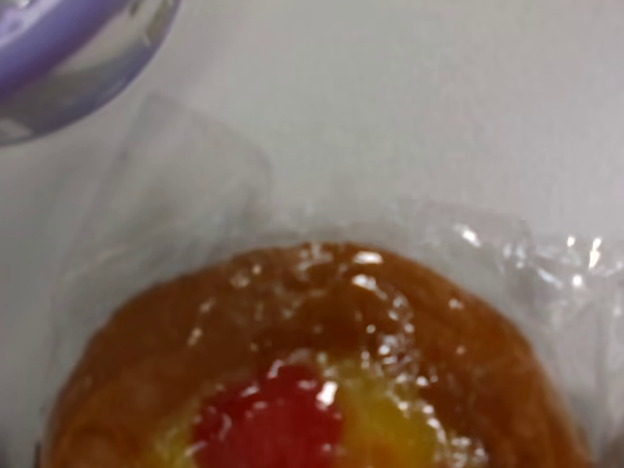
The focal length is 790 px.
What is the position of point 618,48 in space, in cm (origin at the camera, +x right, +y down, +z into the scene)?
(4.8, -2.9, 12.7)

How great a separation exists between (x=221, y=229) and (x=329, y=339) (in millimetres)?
30

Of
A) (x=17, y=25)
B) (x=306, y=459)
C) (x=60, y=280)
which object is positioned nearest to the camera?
(x=17, y=25)

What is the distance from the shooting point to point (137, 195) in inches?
4.66

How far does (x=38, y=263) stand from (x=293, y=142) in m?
0.04

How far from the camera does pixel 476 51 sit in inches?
4.91

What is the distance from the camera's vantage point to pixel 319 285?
0.316 feet

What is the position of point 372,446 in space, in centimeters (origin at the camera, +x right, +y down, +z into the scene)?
(0.7, 2.6, 9.5)

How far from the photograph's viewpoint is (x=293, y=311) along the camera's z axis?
96mm

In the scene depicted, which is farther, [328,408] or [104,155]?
[104,155]

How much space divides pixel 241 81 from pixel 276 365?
0.154ft

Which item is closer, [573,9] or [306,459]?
[306,459]

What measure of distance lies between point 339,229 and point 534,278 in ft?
0.10

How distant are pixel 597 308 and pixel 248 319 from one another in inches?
2.23

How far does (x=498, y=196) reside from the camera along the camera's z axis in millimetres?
123

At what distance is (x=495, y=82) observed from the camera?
125mm

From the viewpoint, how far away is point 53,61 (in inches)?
2.97

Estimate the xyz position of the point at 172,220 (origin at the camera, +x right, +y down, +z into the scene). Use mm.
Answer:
(-21, -2, 118)

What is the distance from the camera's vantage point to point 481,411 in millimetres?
97

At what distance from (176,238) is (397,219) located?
0.03 meters

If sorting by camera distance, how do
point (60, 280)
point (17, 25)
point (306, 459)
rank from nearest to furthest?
1. point (17, 25)
2. point (306, 459)
3. point (60, 280)

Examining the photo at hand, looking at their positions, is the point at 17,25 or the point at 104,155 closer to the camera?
the point at 17,25

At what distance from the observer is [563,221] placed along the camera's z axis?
12.4cm
